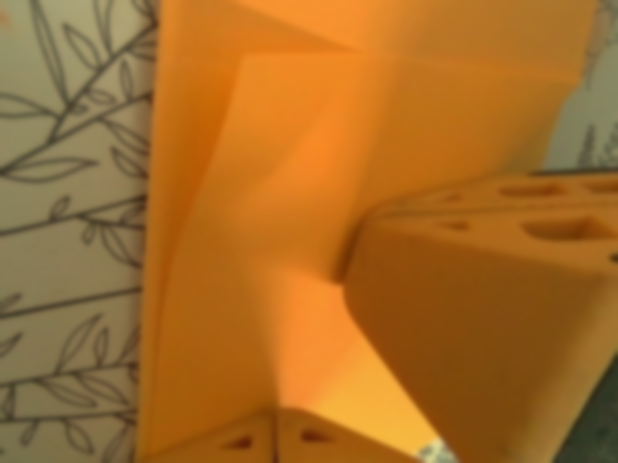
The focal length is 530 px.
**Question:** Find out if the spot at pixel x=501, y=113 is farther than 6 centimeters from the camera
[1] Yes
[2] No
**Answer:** [1] Yes

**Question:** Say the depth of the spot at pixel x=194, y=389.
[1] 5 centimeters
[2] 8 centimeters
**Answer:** [2] 8 centimeters

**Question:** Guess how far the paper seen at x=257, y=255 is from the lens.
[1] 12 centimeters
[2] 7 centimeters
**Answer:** [2] 7 centimeters

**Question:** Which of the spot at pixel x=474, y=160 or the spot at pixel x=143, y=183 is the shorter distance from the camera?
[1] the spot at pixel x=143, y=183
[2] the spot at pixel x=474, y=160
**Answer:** [1] the spot at pixel x=143, y=183

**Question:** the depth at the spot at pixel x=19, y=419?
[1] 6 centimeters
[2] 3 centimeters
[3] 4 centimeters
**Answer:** [1] 6 centimeters

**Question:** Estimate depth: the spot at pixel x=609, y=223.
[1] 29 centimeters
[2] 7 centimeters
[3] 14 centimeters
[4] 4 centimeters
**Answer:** [2] 7 centimeters

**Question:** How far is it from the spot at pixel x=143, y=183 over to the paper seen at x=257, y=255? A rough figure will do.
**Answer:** 2 centimeters

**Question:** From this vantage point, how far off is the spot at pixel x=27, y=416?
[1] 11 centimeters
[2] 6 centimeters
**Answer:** [2] 6 centimeters

